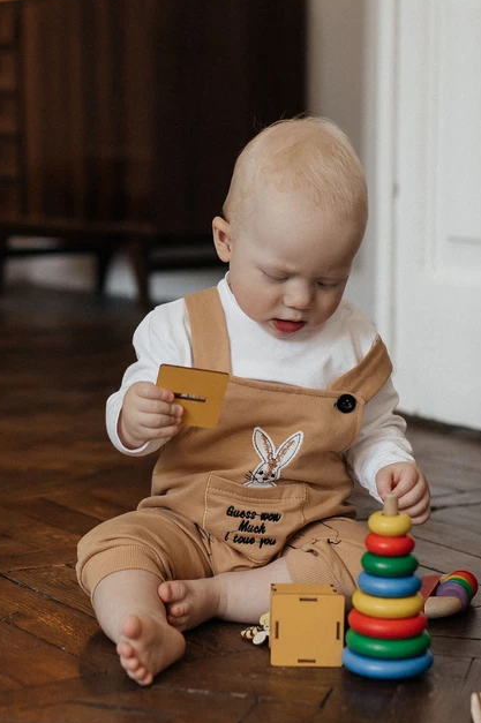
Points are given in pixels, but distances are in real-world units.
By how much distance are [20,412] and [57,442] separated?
32cm

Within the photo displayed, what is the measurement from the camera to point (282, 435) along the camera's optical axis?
1.38 m

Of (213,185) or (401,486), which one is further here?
(213,185)

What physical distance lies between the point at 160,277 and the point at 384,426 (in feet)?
10.9

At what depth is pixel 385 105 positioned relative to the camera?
256 cm

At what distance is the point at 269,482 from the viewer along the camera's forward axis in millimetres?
1395

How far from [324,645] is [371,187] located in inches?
88.7

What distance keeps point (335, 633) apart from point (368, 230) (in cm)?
214

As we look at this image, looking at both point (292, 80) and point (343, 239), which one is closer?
point (343, 239)

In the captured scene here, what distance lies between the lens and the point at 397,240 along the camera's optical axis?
256cm

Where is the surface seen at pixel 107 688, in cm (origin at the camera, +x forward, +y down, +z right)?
(115, 29, -12)

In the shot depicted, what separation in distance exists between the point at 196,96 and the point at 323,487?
8.86 ft

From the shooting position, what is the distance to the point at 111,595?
1.25 meters

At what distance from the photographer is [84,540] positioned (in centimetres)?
134

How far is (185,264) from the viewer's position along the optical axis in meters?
4.26

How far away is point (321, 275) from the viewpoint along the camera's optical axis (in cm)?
132

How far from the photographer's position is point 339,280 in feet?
4.41

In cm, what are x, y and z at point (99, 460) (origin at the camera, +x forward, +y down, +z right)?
(216, 16, -23)

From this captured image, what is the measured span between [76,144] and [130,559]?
321 centimetres

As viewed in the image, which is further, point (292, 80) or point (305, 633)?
point (292, 80)

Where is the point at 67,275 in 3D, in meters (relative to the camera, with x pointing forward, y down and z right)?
(5.47, -0.36, -0.73)

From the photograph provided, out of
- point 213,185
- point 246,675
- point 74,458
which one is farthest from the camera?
point 213,185

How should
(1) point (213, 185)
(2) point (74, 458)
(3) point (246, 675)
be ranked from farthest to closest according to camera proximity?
1. (1) point (213, 185)
2. (2) point (74, 458)
3. (3) point (246, 675)
